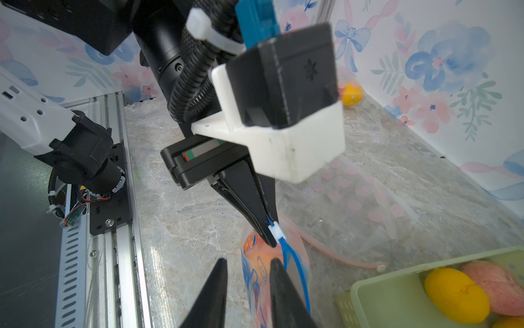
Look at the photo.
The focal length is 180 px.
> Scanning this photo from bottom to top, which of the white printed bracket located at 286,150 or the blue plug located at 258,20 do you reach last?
the blue plug
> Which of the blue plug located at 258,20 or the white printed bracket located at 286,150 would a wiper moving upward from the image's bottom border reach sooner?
the white printed bracket
